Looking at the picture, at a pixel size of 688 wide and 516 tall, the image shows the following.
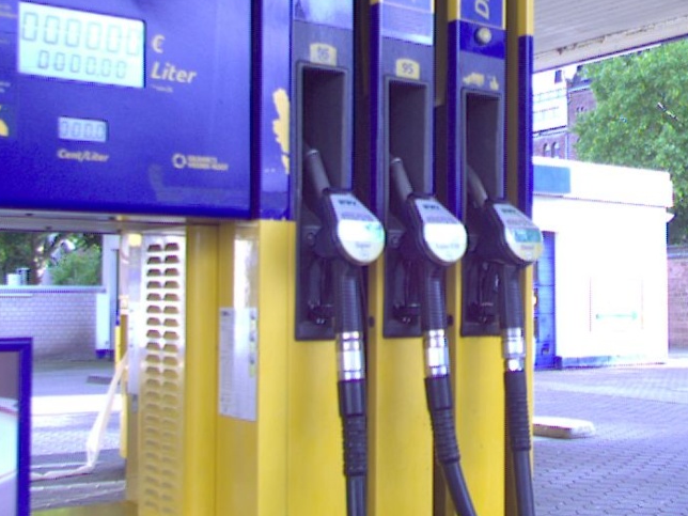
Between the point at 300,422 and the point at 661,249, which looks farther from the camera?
the point at 661,249

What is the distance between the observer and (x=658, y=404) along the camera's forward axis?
597 inches

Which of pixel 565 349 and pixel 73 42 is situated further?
pixel 565 349

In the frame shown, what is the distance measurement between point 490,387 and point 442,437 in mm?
762

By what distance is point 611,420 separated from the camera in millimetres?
12577

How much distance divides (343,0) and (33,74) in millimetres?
635

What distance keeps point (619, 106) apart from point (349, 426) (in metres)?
30.9

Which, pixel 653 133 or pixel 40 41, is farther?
pixel 653 133

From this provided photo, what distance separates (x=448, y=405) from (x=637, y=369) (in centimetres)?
1359

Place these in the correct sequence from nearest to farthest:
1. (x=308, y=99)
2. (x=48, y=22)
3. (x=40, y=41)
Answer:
(x=48, y=22) → (x=40, y=41) → (x=308, y=99)

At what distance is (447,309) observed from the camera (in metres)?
10.9

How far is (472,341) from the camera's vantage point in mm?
10719

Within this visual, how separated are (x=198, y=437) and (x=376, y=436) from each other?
192cm

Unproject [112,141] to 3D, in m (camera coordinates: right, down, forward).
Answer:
(-0.27, -0.14, 1.31)

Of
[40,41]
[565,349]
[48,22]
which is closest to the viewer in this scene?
[48,22]

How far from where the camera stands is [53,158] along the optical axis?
1.50 m

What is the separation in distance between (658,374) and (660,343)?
3.77 m

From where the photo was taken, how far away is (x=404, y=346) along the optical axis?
419 inches

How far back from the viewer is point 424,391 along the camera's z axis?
1037 cm

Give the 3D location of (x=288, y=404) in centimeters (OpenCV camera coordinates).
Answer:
(-75, 200, 1527)

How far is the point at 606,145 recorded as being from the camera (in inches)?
1558

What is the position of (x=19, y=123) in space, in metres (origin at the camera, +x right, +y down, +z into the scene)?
(-0.37, -0.15, 1.28)

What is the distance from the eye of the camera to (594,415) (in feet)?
44.0
